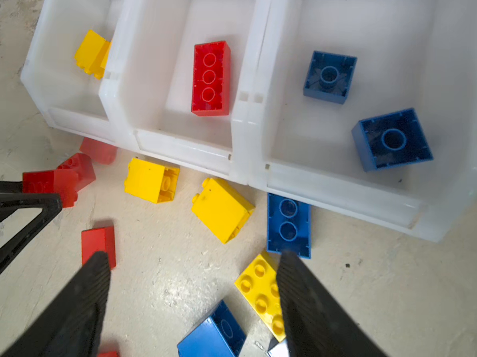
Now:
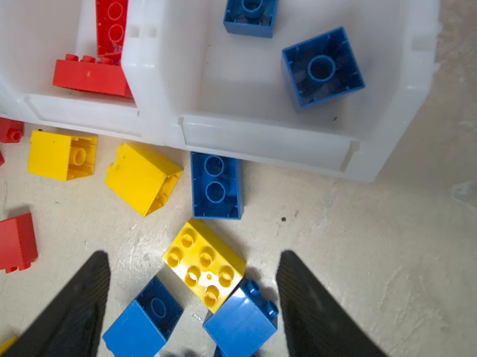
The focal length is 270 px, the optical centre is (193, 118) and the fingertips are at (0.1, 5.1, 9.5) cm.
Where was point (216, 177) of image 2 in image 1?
[290, 218]
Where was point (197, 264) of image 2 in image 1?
[266, 293]
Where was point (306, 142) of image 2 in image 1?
[378, 199]
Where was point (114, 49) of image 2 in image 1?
[206, 107]
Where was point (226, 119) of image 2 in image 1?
[306, 171]
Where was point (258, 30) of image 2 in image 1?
[333, 98]
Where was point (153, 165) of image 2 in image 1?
[236, 200]
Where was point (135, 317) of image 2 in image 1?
[208, 333]
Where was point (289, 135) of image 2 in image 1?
[362, 191]
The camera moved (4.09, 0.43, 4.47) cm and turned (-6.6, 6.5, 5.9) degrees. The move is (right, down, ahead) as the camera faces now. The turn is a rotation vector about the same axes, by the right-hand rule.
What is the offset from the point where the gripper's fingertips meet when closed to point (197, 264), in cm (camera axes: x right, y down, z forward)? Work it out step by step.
Match in image 1: (266, 293)
Lens distortion: small
Without the rotation = (266, 293) rotated by (6.6, -6.5, -5.9) degrees = (245, 242)
Shift in x = 245 - 197 = 48 px
Pixels from centre = 245 - 193 = 52 px
Depth = (focal length * move right - pixels from centre * move ahead) / shift = (270 * 4.09 - 52 * 4.47) / 48 = (1104.3 - 232.44) / 48 = 871.86 / 48 = 18.2 cm
Right of the camera ≈ 0.2 cm
Down from the camera ≈ 9.3 cm
Offset = (right, down, depth) - fingertips = (0.2, 9.3, 18.2) - (0.1, 5.1, 9.5) = (0.1, 4.2, 8.7) cm
Is that point where the fingertips would close? no
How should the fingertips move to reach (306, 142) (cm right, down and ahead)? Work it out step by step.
Match in image 1: (378, 199)
Lens distortion: small
Without the rotation = (378, 199) rotated by (6.6, -6.5, -5.9) degrees = (338, 146)
Shift in x = 338 - 306 = 32 px
Pixels from centre = 338 - 193 = 145 px
Depth = (focal length * move right - pixels from centre * move ahead) / shift = (270 * 4.09 - 145 * 4.47) / 32 = (1104.3 - 648.15) / 32 = 456.15 / 32 = 14.3 cm
Right of the camera = (x - centre x) * depth / focal length = (306 - 193) * 14.3 / 270 = 6.0 cm
Down from the camera = (y - centre y) * depth / focal length = (142 - 118) * 14.3 / 270 = 1.3 cm
Offset = (right, down, depth) - fingertips = (6.0, 1.3, 14.3) - (0.1, 5.1, 9.5) = (5.9, -3.8, 4.8) cm
Is that point where the fingertips would close? no
